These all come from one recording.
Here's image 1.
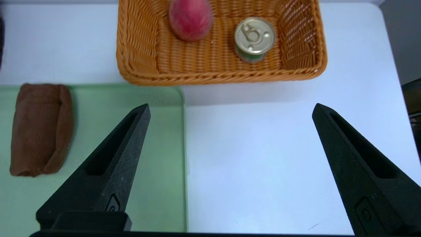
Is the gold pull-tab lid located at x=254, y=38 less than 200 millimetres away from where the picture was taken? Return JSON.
{"answer": false}
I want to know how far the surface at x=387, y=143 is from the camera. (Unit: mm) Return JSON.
{"answer_mm": 372}
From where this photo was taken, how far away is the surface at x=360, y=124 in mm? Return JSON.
{"answer_mm": 378}
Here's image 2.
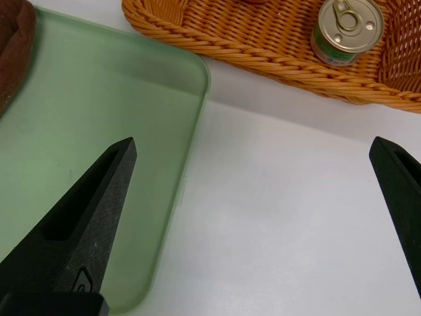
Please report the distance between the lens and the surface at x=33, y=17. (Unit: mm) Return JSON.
{"answer_mm": 295}
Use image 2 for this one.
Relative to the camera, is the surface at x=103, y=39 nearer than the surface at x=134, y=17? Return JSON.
{"answer": false}
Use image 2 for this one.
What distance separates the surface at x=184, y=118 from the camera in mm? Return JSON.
{"answer_mm": 322}
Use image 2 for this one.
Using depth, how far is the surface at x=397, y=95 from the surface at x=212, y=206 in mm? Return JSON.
{"answer_mm": 194}
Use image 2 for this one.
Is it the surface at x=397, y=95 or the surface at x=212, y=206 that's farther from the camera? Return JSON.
{"answer": "surface at x=212, y=206"}
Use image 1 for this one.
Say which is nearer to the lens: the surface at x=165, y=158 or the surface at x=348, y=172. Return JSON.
{"answer": "surface at x=348, y=172"}
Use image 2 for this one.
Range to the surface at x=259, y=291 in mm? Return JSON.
{"answer_mm": 296}
